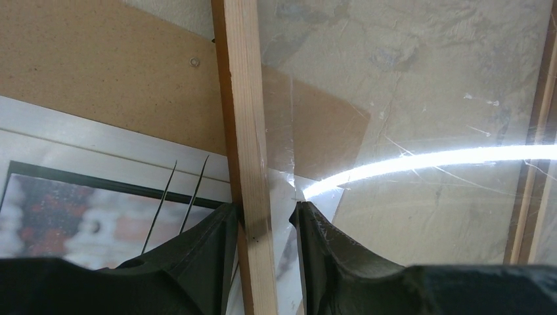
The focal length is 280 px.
54 mm forward along the gripper axis — would that still leave it short of the brown backing board seen at column 117, row 79? Answer yes or no. -> no
How much left-right adjustment before the fingers are lined up with the brown backing board seen at column 117, row 79 (millimetres)? Just the number. Count left as positive. -> +64
